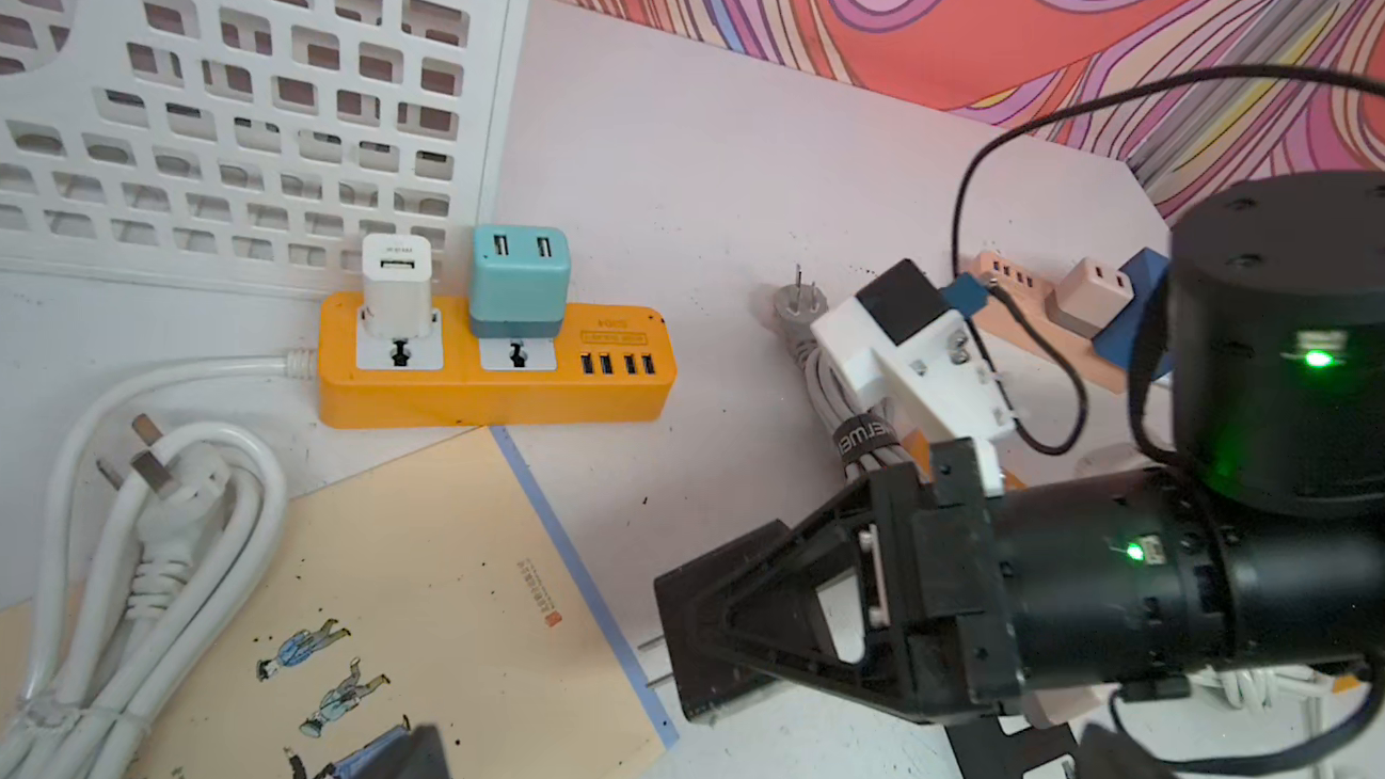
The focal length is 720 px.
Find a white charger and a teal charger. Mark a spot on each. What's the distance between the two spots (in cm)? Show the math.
White charger: at (396, 283), depth ≈ 29.4 cm
Teal charger: at (516, 277), depth ≈ 31.0 cm
Offset in the image plane ≈ 4.5 cm
Depth offset = 31.0 - 29.4 = 1.6 cm
Total distance = √(offset in the image plane² + depth offset²) = √(4.5² + 1.6²) = 4.8 cm
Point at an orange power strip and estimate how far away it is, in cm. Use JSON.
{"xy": [490, 390], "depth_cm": 32.5}
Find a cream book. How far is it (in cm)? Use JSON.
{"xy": [436, 560], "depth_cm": 30.0}
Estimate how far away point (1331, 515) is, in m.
0.173
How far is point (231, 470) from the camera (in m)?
0.256
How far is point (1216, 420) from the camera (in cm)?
18.2
